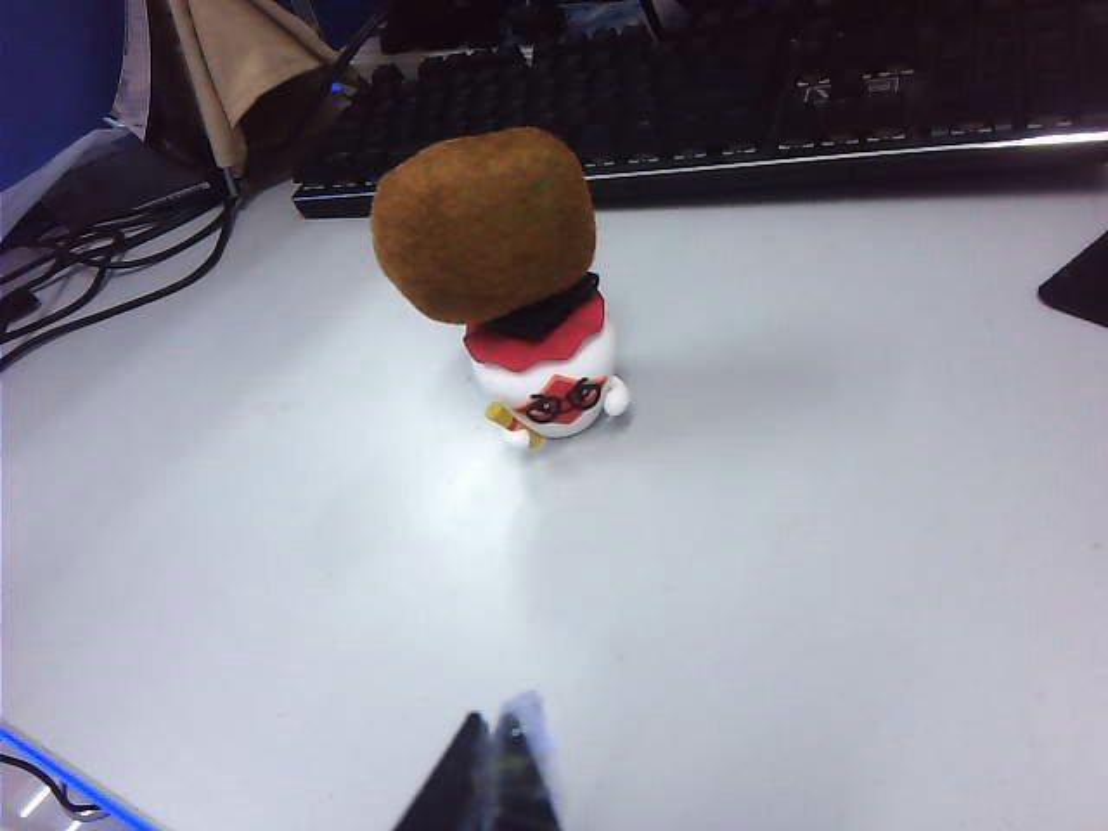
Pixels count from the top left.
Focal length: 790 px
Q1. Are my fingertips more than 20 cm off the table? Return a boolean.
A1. false

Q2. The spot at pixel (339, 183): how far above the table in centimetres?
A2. approx. 2.1 cm

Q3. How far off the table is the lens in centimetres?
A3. approx. 20.2 cm

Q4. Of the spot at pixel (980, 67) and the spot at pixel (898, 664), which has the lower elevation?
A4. the spot at pixel (898, 664)

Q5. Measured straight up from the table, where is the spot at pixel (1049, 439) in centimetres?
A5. approx. 0.0 cm

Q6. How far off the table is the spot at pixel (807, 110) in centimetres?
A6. approx. 3.4 cm

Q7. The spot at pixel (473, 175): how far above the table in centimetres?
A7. approx. 10.6 cm

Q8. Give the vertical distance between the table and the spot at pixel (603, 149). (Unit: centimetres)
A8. approx. 3.0 cm

